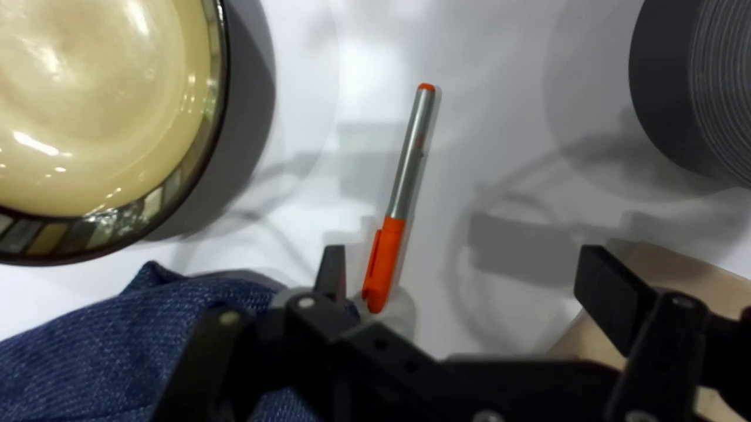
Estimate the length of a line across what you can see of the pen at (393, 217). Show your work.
True size ≈ 14.0 cm
Endpoints: (370, 312), (426, 83)
Apparent size = sqrt((426 - 370)^2 + (312 - 83)^2) = 236 px
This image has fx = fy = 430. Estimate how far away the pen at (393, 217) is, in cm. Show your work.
Depth = focal length * true size / apparent size = 430 * 14.0 / 236 = 25.5 cm
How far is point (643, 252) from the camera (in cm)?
26.9
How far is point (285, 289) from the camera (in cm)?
27.5
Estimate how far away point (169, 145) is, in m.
0.221
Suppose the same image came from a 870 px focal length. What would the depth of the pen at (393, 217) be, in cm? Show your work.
Depth = focal length * true size / apparent size = 870 * 14.0 / 236 = 51.6 cm
